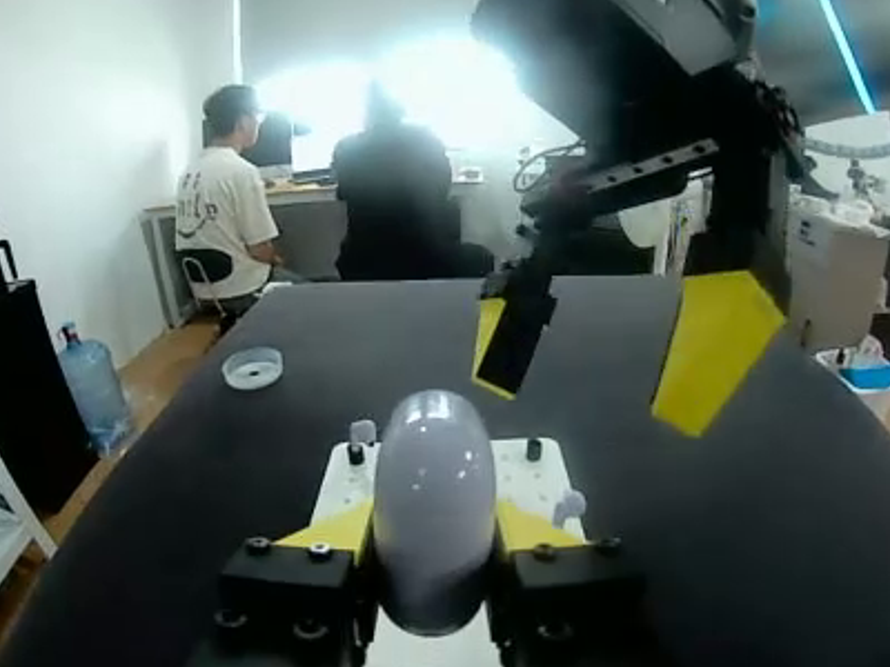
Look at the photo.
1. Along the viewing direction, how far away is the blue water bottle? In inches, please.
52.2
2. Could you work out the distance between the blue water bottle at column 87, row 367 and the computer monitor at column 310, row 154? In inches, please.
64.1
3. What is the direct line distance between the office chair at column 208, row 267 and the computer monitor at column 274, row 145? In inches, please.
43.0
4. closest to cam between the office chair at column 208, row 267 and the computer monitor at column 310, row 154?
office chair
